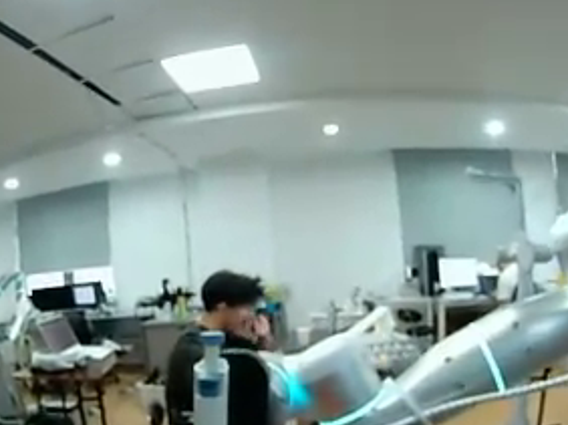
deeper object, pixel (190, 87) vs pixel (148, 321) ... pixel (148, 321)
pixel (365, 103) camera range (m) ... 3.70
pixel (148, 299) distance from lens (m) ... 4.22
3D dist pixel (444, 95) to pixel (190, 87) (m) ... 2.19
